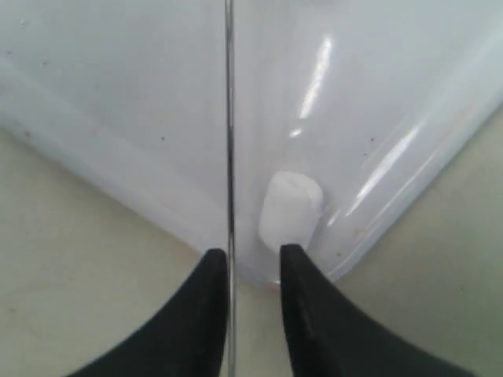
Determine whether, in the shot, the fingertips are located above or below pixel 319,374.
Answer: Above.
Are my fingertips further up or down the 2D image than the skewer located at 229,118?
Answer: Down.
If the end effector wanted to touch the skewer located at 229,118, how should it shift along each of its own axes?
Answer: 0.3 inches to the left; 1.7 inches up; 1.5 inches forward.
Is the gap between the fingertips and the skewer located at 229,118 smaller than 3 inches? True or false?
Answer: True.
